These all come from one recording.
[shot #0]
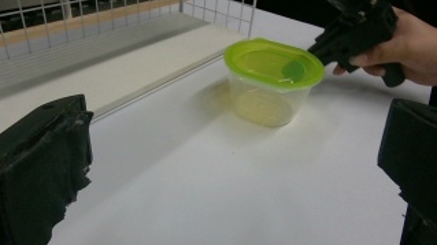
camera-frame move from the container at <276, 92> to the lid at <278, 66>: 2.0 centimetres right, 3.3 centimetres up and 7.2 centimetres forward
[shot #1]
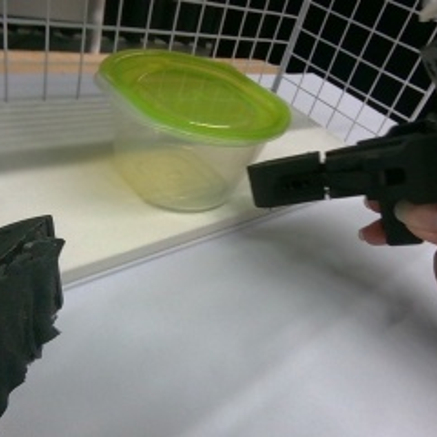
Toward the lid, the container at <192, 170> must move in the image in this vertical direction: up.
